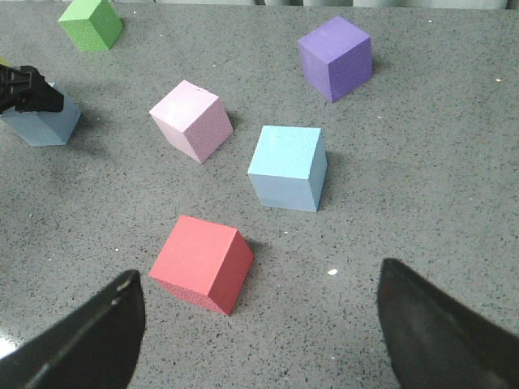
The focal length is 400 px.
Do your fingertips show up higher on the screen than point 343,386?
yes
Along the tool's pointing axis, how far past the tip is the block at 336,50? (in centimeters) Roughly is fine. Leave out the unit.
37
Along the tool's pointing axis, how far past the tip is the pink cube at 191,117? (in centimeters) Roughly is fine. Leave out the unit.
34
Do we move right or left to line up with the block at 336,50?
right
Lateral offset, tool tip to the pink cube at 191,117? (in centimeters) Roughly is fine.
left 8
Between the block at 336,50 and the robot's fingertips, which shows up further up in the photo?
the block at 336,50
